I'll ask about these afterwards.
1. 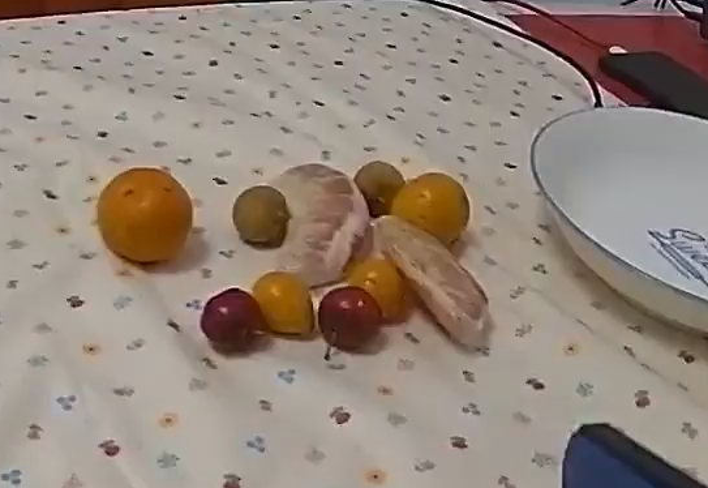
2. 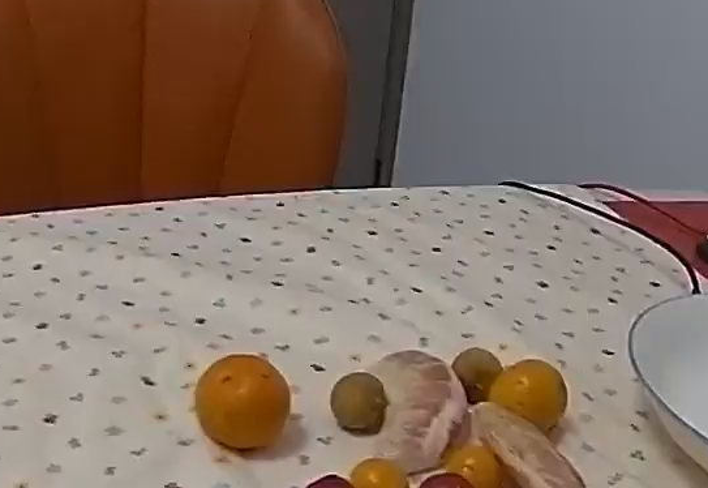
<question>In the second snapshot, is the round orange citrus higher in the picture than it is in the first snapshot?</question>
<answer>no</answer>
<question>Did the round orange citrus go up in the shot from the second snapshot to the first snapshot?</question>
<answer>yes</answer>
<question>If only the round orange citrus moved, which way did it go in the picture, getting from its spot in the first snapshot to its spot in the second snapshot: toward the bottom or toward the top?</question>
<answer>toward the bottom</answer>
